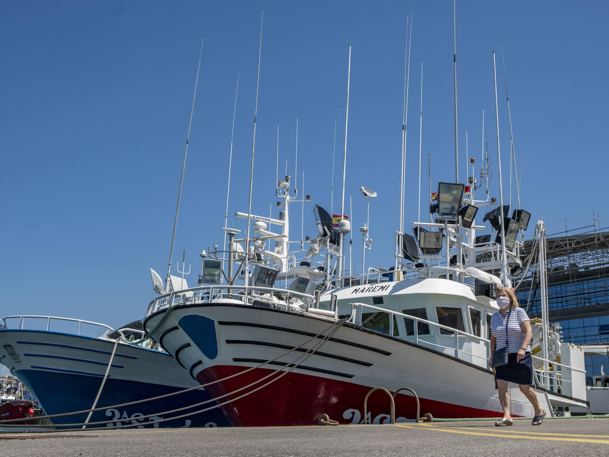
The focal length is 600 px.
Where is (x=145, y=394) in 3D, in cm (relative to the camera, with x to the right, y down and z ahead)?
(-368, 386, 1387)

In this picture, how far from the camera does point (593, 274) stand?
4404 centimetres

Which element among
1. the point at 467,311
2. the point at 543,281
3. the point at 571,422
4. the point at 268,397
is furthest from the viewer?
the point at 543,281

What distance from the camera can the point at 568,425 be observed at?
18.3 feet

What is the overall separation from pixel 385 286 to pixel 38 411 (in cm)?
2592

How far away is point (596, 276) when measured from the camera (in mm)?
43794

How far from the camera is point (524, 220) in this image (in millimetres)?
17803

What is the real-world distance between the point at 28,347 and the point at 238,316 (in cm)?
654

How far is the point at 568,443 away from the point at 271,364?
266 inches

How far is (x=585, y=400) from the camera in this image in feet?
49.3

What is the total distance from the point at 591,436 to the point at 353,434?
1717 mm

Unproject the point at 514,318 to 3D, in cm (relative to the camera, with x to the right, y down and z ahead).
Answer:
(225, 97, 640)

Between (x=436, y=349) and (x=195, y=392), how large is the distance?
18.7 feet

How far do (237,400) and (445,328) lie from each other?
14.4ft

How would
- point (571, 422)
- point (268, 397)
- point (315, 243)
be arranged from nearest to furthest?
point (571, 422)
point (268, 397)
point (315, 243)

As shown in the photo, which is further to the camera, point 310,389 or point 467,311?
point 467,311

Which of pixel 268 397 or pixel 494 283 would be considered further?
pixel 494 283

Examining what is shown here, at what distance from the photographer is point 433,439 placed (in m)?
4.11

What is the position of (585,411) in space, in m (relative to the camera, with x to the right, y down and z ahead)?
(6.93, 4.53, 14.72)

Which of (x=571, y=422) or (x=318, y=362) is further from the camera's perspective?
(x=318, y=362)

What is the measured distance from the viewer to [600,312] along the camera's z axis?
42.2m

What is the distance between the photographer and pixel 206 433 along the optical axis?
5.28 metres

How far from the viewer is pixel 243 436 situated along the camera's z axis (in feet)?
15.7
